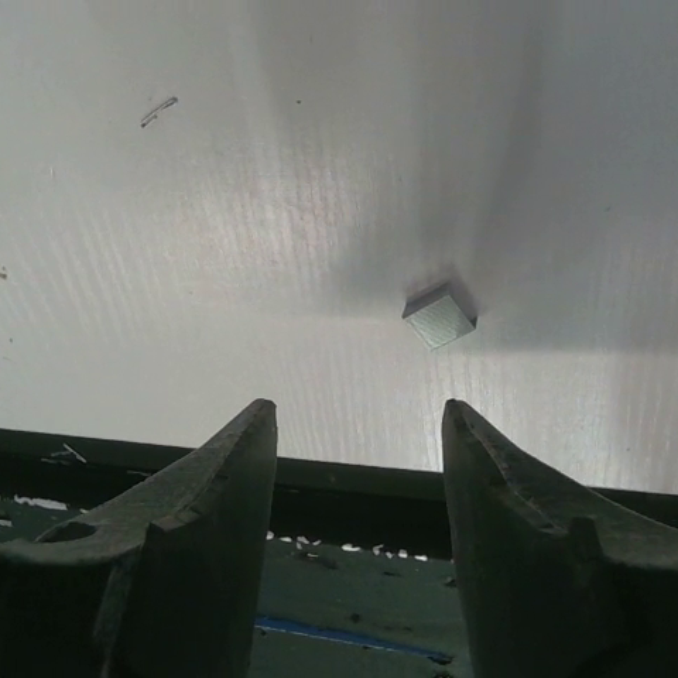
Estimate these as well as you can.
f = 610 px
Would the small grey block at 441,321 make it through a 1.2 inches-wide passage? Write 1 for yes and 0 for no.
1
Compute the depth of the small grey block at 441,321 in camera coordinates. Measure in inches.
6.2 inches.
